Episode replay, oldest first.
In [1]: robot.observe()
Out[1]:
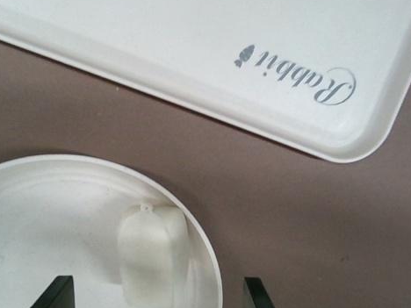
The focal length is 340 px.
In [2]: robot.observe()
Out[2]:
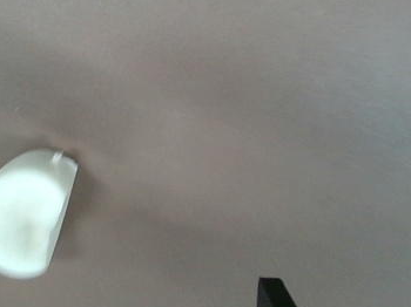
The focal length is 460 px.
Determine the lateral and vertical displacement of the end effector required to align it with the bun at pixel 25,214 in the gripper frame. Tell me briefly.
About 5.2 cm to the left and 1.7 cm up.

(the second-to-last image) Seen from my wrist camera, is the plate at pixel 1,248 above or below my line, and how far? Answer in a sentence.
The plate at pixel 1,248 is 0.9 cm up.

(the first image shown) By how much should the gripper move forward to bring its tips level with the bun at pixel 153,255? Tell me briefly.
3.3 cm more.

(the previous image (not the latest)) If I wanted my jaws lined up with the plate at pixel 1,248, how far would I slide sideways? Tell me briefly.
Close to 10.4 cm to the left.

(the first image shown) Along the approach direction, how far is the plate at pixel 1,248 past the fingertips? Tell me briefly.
About 5.4 cm, forward only.

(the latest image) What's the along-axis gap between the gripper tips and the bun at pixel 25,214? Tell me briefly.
6.1 cm.

